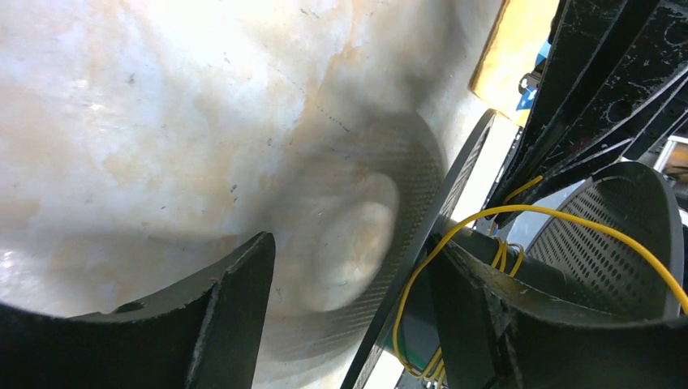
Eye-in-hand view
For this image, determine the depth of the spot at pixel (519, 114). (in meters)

0.308 m or so.

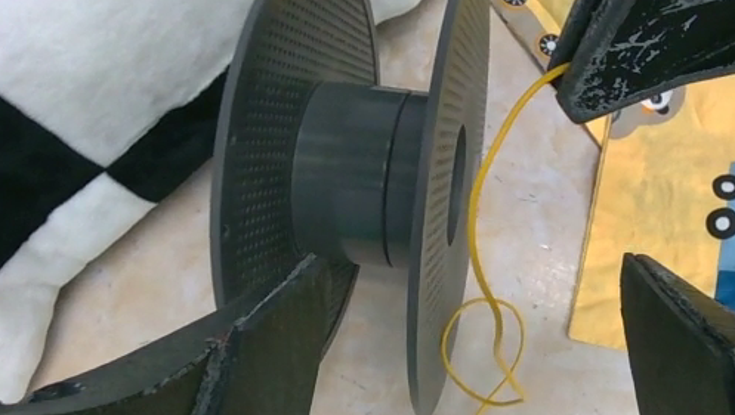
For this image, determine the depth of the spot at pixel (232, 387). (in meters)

0.096 m or so.

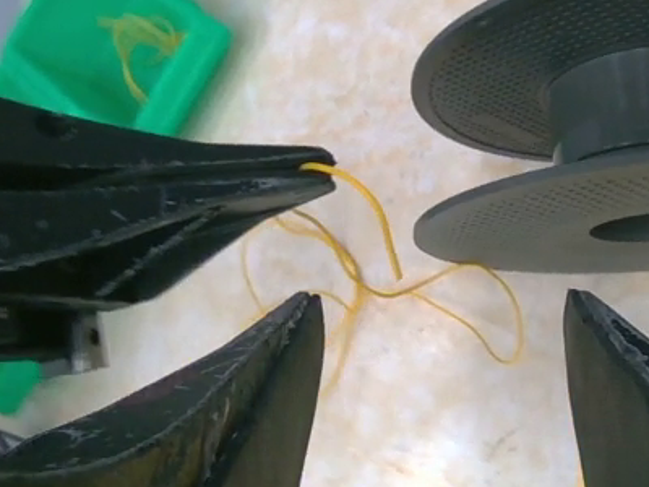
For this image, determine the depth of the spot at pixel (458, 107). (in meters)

0.300 m or so.

